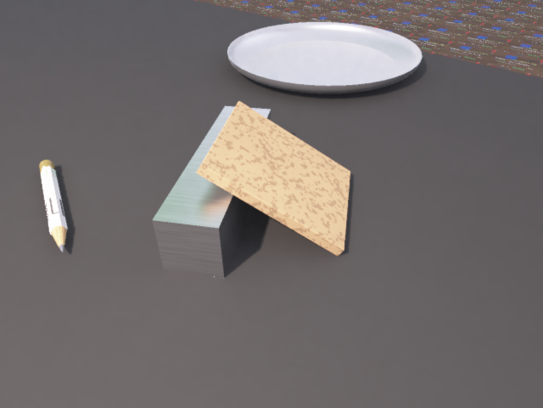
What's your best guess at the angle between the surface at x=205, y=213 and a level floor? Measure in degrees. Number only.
0
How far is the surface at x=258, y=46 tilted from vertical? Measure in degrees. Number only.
69
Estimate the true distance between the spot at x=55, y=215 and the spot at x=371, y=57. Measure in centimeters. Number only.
39
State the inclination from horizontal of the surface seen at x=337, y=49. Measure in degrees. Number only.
0
